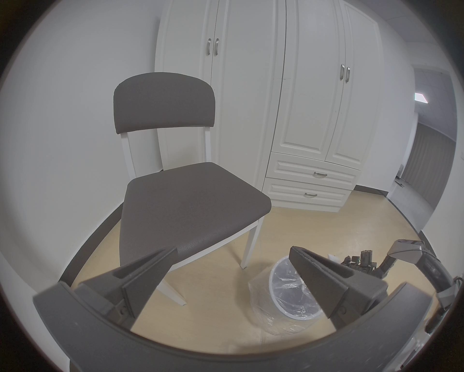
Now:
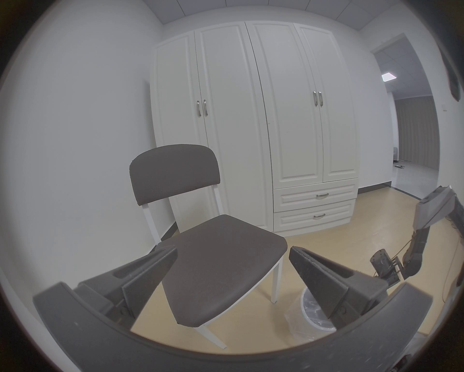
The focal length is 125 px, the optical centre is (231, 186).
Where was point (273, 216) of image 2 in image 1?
[264, 180]
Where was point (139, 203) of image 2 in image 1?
[118, 131]
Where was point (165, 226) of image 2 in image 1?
[149, 169]
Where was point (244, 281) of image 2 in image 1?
[209, 232]
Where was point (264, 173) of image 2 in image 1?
[266, 131]
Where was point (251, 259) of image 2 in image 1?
[226, 210]
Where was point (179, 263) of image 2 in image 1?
[146, 200]
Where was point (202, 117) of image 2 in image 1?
[210, 57]
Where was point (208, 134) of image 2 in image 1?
[213, 75]
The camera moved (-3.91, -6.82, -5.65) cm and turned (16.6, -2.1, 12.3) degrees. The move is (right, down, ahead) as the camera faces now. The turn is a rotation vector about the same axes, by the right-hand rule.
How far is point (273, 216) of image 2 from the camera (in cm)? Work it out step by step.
Match in image 1: (264, 180)
Lens distortion: small
Without the rotation = (264, 180) rotated by (-16.6, 2.1, -12.3) degrees = (272, 209)
Disparity in y = 209 - 216 = -7 px, too small to triangulate
Depth ≈ 91.7 cm
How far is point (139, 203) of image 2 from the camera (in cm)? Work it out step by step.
Match in image 1: (118, 131)
Lens distortion: too large to triangulate
Depth ≈ 40.3 cm
